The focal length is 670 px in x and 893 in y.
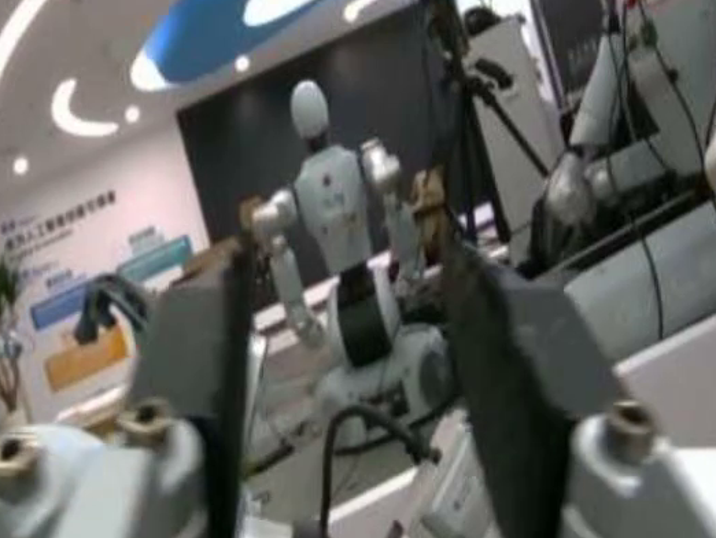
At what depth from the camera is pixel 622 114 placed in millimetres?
1517

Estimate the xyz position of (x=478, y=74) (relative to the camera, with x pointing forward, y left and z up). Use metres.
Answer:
(1.944, -0.334, 0.412)

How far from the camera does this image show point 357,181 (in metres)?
2.459

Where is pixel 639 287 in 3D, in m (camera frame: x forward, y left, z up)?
(1.249, -0.503, -0.026)

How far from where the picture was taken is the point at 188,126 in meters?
6.091

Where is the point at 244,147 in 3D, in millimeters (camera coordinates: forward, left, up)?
(6109, 1052, 833)

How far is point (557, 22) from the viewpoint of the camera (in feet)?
10.369

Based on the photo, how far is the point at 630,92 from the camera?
1.470 meters

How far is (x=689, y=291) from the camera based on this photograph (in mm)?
1254

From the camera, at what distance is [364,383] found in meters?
2.328

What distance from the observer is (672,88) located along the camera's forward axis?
1.368 metres

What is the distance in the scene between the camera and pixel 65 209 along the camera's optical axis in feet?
19.774
